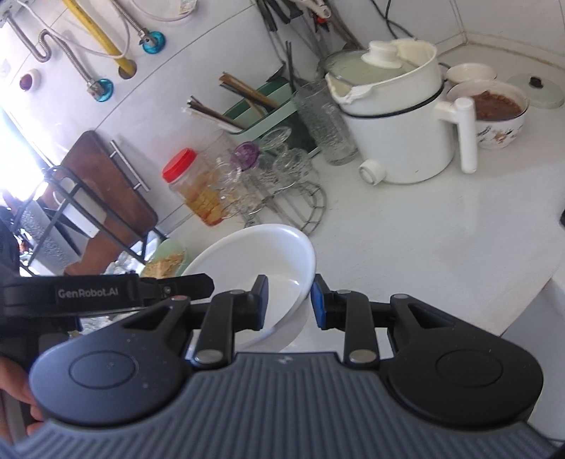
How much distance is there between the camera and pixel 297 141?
52.0cm

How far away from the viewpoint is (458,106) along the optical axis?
9.39 inches

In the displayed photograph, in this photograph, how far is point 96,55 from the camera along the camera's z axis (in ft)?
1.094

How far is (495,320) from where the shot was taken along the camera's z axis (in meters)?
0.191

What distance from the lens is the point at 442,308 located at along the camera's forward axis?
0.236m

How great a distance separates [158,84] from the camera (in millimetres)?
464

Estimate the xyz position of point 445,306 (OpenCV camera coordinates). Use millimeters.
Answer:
(173, 96, 235)

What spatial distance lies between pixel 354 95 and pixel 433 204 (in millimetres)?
184

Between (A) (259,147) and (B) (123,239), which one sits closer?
(A) (259,147)

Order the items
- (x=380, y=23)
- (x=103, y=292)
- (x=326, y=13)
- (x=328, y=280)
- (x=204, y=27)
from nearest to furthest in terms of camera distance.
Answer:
(x=103, y=292), (x=328, y=280), (x=326, y=13), (x=204, y=27), (x=380, y=23)

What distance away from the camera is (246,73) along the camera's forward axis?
0.510 m

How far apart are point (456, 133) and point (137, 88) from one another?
63.5 cm

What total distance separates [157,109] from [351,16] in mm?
507

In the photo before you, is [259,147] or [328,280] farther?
[259,147]

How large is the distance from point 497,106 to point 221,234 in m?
0.587

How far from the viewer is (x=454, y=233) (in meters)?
0.282

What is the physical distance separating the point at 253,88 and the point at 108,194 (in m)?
0.407

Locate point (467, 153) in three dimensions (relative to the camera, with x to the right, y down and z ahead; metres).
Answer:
(0.238, -0.087, 0.278)

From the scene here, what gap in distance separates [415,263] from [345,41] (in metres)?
0.453

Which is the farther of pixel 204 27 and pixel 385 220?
pixel 204 27

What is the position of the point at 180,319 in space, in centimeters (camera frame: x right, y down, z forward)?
(-3.4, 3.3, 7.6)

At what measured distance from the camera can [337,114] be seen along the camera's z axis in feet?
1.266

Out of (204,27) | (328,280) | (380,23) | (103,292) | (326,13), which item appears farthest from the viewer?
(380,23)
